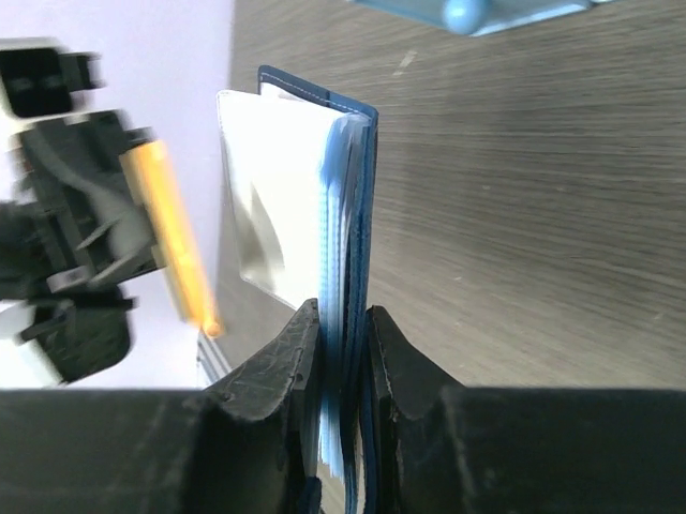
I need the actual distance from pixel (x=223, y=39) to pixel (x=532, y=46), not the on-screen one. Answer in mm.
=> 569 millimeters
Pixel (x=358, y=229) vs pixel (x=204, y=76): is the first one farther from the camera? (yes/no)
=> no
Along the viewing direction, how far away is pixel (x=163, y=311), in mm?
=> 781 millimeters
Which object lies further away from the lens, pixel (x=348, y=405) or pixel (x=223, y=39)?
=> pixel (x=223, y=39)
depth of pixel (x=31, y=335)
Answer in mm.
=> 354 millimeters
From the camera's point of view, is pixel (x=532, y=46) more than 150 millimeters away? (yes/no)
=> yes
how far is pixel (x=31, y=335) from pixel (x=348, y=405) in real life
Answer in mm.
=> 337 millimeters
